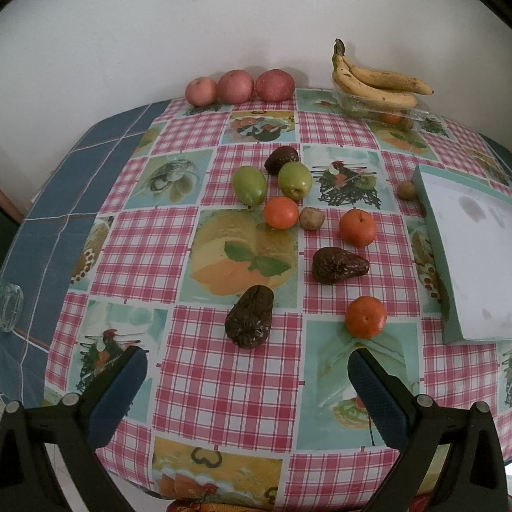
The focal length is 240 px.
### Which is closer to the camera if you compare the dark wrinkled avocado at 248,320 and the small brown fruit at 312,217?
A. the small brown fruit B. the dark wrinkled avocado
B

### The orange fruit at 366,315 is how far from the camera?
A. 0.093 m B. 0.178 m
B

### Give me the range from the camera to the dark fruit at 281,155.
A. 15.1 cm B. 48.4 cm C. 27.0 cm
C

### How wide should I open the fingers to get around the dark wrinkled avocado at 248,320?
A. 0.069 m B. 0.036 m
B

